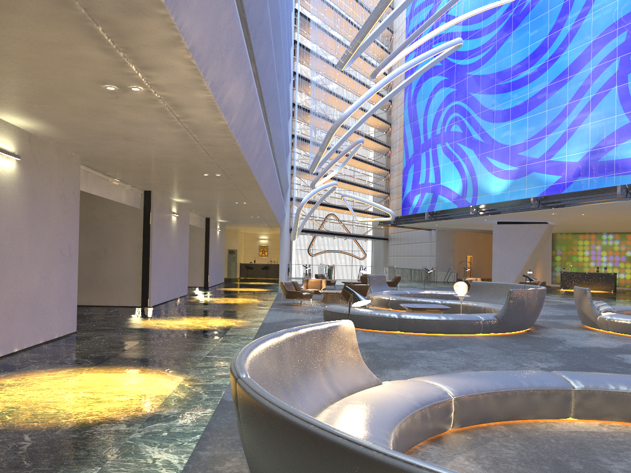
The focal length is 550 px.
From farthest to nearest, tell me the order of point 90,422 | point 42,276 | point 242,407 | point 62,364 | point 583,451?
point 42,276
point 62,364
point 90,422
point 583,451
point 242,407

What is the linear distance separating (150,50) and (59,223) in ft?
18.9

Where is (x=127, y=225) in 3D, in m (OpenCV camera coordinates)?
(-5.52, -0.87, 16.07)

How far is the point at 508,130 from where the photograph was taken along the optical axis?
30620 mm

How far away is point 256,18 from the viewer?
10.8 metres

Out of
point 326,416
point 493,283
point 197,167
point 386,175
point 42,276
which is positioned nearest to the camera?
point 326,416

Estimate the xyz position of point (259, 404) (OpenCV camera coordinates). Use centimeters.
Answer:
(-22, 59, 217)

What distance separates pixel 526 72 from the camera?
2936cm

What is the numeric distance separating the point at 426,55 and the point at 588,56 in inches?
293

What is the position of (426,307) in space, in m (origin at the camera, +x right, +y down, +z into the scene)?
(2.77, 1.30, 13.67)

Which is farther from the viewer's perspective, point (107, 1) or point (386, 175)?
point (386, 175)

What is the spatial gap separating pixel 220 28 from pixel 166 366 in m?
4.53

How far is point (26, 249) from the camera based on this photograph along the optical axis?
862 cm

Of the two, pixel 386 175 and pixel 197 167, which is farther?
pixel 386 175

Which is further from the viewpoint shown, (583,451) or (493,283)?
(493,283)

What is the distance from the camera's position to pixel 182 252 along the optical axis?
2039 centimetres

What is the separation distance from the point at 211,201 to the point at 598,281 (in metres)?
24.9

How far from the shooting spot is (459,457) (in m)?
4.31

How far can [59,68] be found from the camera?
18.5ft

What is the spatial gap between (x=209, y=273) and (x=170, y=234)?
8616mm

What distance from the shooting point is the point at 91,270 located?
1603cm

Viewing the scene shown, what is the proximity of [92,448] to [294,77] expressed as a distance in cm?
4395

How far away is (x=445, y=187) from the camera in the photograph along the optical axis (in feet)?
120
